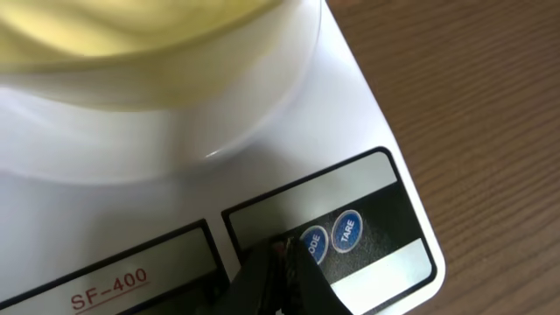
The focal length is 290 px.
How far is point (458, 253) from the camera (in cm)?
12.8
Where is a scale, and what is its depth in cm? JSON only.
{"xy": [131, 234], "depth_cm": 9.2}
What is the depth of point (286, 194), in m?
0.102
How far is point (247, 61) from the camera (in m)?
0.102
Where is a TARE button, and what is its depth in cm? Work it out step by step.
Pixel: (348, 224)
Endpoints: (347, 210), (347, 252)
Span in the image = 252 - 210 = 42 px
Real span ≈ 1.5 cm
Depth = focal length · real span / span in the image = 290 · 1.5 / 42 = 10.4 cm
